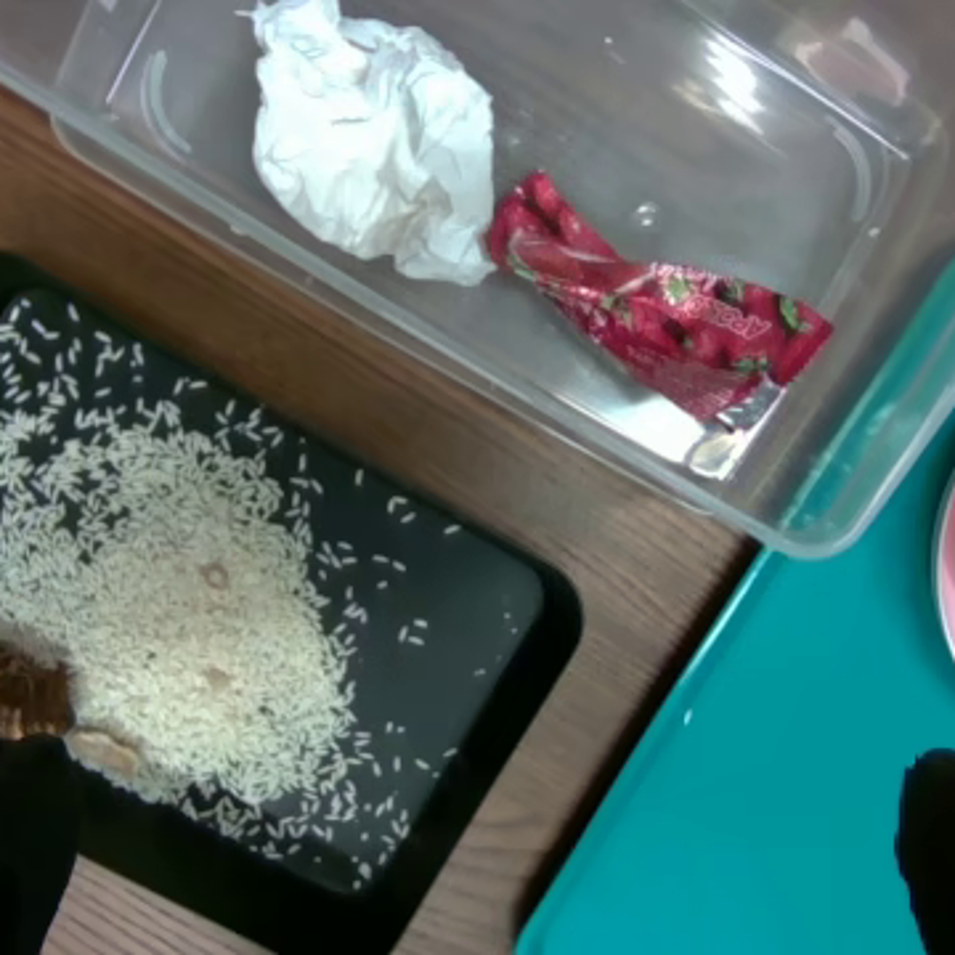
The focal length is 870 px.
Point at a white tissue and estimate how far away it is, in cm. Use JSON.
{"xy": [375, 107], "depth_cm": 30.5}
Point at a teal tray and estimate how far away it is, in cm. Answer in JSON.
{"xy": [730, 860], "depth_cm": 37.9}
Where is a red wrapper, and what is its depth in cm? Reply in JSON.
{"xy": [706, 332], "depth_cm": 30.8}
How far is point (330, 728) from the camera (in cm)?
36.2
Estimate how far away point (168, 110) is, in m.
0.33
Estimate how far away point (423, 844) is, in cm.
36.8
